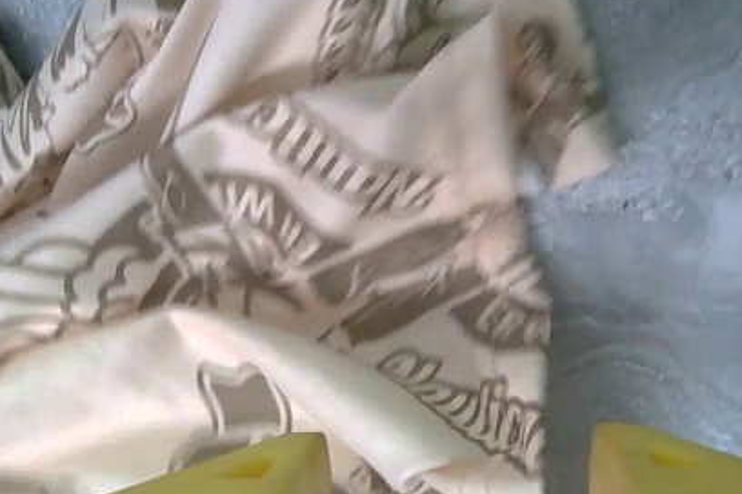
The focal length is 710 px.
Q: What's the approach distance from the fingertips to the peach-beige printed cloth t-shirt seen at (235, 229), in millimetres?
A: Approx. 78mm.
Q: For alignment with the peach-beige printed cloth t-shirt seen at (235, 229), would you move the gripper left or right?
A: Left.
